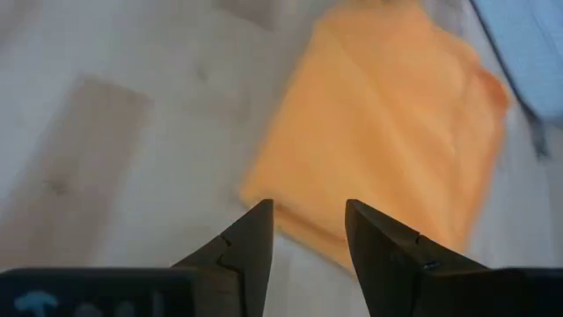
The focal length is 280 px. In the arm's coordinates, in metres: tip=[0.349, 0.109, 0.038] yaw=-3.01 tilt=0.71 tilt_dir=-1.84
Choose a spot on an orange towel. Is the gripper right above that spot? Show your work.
Orange towel: pixel (383, 137)
Where the gripper would land: (274, 218)
Offset right in the image: about 0.075 m
Offset up in the image: about 0.055 m
Image right, in the arm's axes = (cos(yaw), sin(yaw)) = (cos(-3.01), sin(-3.01)) = (-0.991, -0.131)
Image up, in the arm's axes = (-sin(yaw), cos(yaw)) = (0.131, -0.991)
Move = offset right * image right + offset up * image up = 0.075 * (-0.991, -0.131) + 0.055 * (0.131, -0.991) = (-0.067, -0.064) m
Goal = tip + move = (0.349, 0.109) + (-0.067, -0.064) = (0.282, 0.045) m
Distance to move = sqrt((-0.067)^2 + (-0.064)^2) = 0.093 m
Lined up (within 0.02 m)? 0.093 >= 0.02, so no
